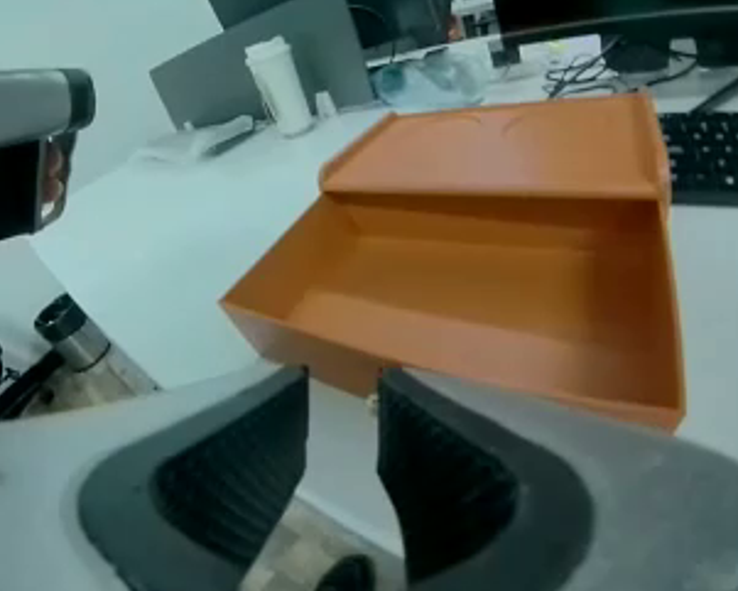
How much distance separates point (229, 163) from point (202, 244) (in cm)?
31.3

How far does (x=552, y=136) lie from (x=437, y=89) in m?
0.44

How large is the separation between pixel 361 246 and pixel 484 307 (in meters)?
0.13

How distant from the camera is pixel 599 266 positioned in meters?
0.23

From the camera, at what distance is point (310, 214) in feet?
0.94

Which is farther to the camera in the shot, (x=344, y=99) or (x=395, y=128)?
(x=344, y=99)

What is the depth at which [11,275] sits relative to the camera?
1.36 meters

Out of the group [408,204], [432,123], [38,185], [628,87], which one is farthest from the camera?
[628,87]

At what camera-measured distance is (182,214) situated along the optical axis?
20.71 inches

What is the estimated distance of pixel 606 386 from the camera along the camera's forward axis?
17.9 cm

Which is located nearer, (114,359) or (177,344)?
(177,344)

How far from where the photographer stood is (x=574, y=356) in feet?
0.64

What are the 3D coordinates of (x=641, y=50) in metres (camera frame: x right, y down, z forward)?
(0.385, -0.303, 0.368)

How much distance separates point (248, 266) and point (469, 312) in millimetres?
228

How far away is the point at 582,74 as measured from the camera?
466 mm

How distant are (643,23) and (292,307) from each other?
43.2 centimetres

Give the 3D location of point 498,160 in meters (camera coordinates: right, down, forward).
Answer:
(0.092, -0.090, 0.239)

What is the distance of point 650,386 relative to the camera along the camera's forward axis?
0.17 m

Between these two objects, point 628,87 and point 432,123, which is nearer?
point 432,123

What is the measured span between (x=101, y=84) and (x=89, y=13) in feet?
1.33

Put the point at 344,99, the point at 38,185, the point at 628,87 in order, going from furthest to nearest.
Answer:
the point at 344,99 > the point at 628,87 > the point at 38,185

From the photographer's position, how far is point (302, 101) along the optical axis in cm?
64.6

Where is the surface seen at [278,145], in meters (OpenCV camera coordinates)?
(-0.178, -0.285, 0.661)
